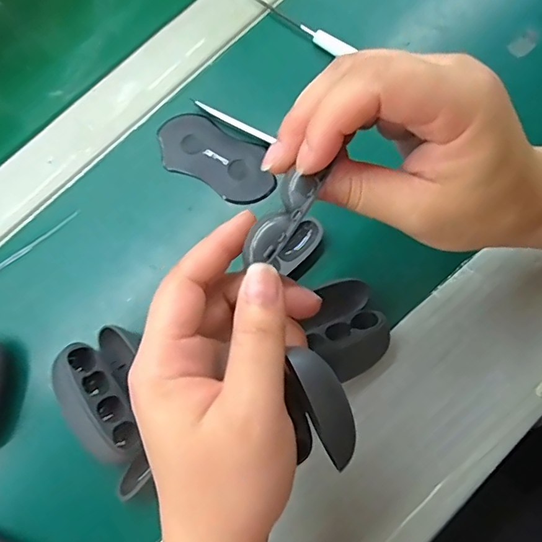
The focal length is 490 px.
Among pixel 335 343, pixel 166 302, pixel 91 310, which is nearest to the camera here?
pixel 166 302

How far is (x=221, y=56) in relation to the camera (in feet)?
1.07

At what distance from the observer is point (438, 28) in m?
0.33

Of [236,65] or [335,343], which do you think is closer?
[335,343]

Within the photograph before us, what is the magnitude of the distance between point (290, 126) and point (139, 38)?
12.41 inches

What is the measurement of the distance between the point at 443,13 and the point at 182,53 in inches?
7.05

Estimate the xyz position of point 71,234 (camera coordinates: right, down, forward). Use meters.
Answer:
(-0.125, -0.023, 0.306)

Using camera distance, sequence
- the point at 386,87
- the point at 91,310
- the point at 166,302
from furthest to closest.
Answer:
the point at 91,310 > the point at 166,302 > the point at 386,87

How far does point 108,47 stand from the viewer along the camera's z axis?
1.429 feet

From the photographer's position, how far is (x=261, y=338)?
0.18 m

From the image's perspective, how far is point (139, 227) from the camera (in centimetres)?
30.7

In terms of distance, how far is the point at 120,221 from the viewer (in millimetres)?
307

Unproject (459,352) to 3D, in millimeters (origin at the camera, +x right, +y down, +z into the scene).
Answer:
(110, 48, 285)

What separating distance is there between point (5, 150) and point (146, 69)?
0.16 m

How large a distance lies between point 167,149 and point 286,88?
0.09m

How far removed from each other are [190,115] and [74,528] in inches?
10.42

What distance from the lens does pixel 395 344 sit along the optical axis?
0.945ft

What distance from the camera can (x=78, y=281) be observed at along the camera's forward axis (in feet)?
0.99

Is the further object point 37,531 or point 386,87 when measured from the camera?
point 37,531

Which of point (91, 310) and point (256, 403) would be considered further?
point (91, 310)

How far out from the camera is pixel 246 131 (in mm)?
309

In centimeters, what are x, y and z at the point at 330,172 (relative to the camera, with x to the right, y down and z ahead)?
(2.4, -4.0, 19.6)

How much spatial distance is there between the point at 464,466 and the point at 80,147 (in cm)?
30.4
